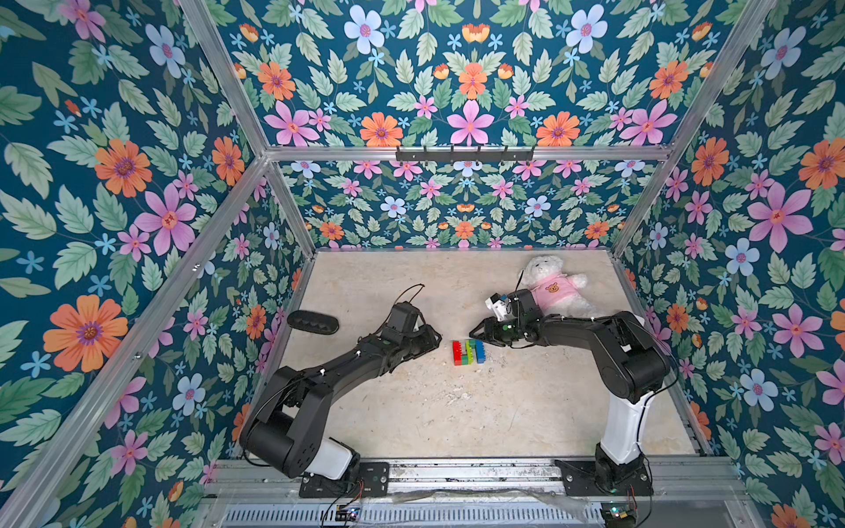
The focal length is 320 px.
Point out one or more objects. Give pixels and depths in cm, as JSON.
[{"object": "aluminium front rail", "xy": [266, 494], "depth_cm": 73.9}, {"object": "black oval case", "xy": [305, 320], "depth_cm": 98.8}, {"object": "black hook rail", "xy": [478, 156], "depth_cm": 93.6}]
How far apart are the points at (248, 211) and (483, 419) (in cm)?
86.2
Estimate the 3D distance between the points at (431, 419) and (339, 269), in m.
0.629
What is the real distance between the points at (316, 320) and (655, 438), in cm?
98.5
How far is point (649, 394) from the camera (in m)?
0.550
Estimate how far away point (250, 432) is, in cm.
44.7
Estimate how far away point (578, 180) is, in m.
1.039
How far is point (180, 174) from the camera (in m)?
0.683
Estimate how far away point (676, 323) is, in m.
0.966
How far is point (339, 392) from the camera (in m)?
0.523
